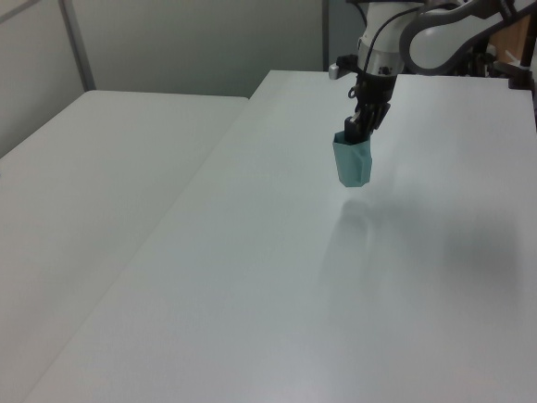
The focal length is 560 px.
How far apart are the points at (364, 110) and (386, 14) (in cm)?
19.2
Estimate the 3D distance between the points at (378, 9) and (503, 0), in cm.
21.4
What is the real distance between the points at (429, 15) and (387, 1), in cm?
8.8
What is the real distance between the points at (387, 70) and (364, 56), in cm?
5.1
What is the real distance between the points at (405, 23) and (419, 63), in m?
0.112
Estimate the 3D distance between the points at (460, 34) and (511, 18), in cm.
7.4
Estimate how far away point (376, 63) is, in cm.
104.5
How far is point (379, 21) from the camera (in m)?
1.001
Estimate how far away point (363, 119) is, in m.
1.140
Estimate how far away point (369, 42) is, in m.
1.035
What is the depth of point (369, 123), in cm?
114.7
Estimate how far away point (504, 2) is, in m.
0.849
